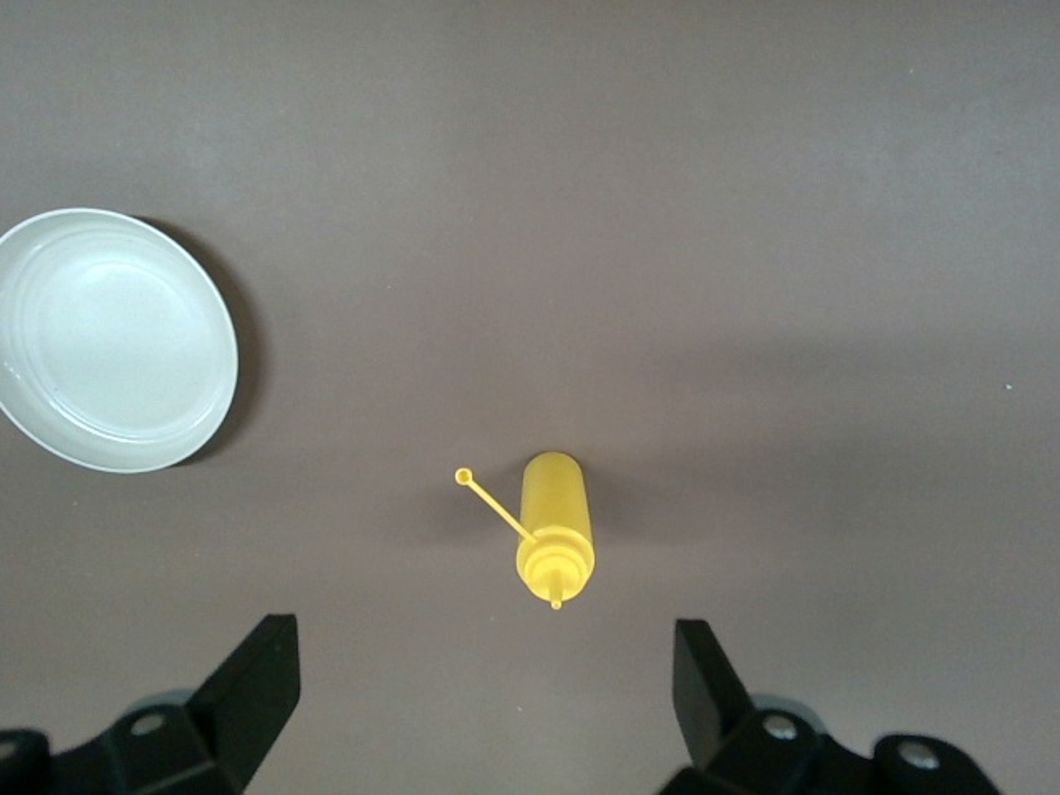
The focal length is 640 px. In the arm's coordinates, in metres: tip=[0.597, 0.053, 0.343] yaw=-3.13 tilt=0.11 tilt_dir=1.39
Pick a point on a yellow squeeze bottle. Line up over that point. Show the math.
Yellow squeeze bottle: at (554, 558)
Spot straight below the gripper: (525, 378)
Error right in the image ≈ 0.020 m
Error up in the image ≈ -0.079 m
Image right, in the arm's axes = (cos(yaw), sin(yaw)) = (cos(-3.13), sin(-3.13)) = (-1.000, -0.012)
Image up, in the arm's axes = (-sin(yaw), cos(yaw)) = (0.012, -1.000)
Move = error right × image right + error up × image up = 0.020 × (-1.000, -0.012) + (-0.079) × (0.012, -1.000) = (-0.021, 0.079) m
Goal = tip + move = (0.597, 0.053) + (-0.021, 0.079) = (0.576, 0.132) m
Distance to move = √((-0.021)² + 0.079²) = 0.082 m
Already lined up (within 0.02 m)? 0.082 ≥ 0.02, so no
